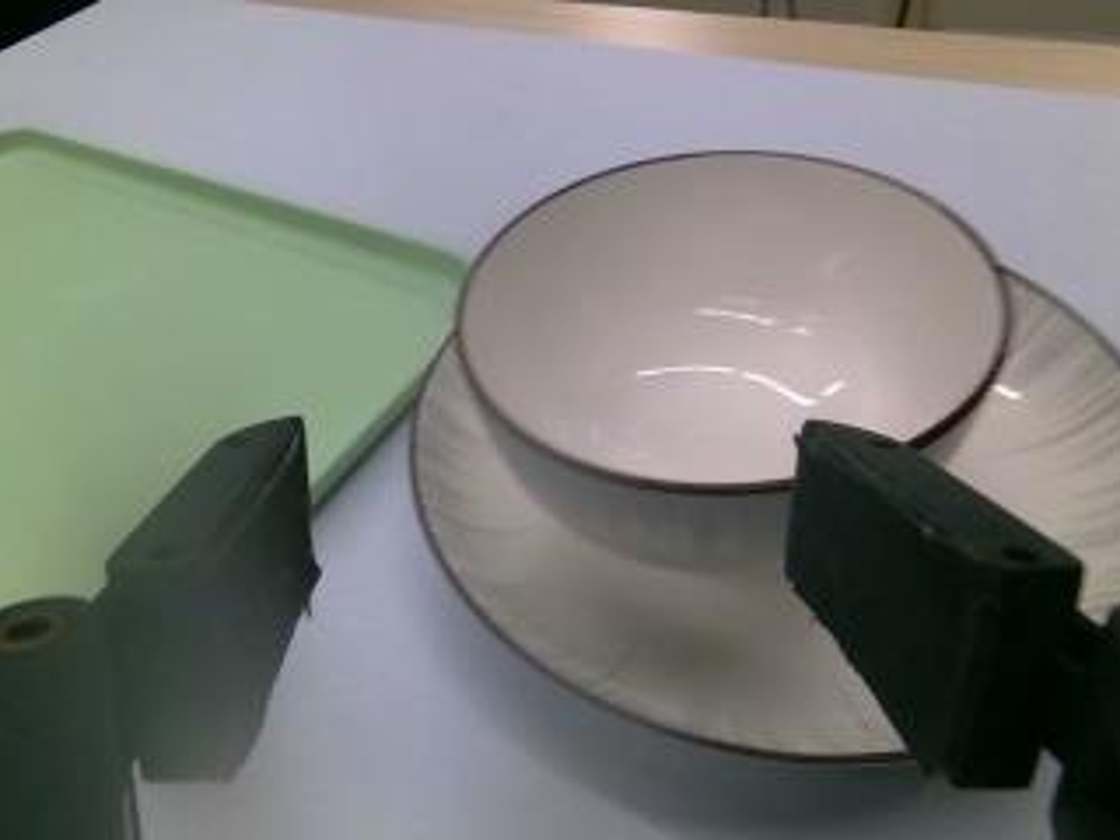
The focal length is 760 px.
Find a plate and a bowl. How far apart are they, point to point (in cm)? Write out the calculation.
Plate: at (698, 649), depth ≈ 17.9 cm
Bowl: at (747, 253), depth ≈ 19.7 cm
Offset in the image plane ≈ 9.9 cm
Depth offset = 19.7 − 17.9 = 1.8 cm
Total distance = √(offset in the image plane² + depth offset²) = √(9.9² + 1.8²) = 10.1 cm
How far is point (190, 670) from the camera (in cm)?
7.0
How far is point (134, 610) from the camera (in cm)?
6.8
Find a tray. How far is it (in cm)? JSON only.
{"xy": [68, 306], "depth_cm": 33.3}
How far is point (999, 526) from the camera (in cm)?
7.1
